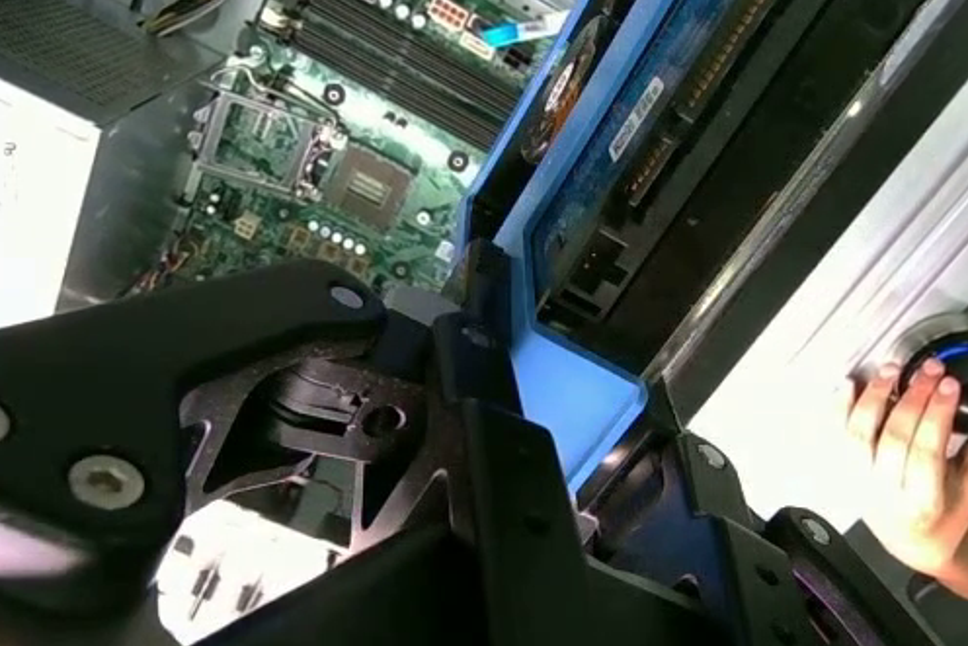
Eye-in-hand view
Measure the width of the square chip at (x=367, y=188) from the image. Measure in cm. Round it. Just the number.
4
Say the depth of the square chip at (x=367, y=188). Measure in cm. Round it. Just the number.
44
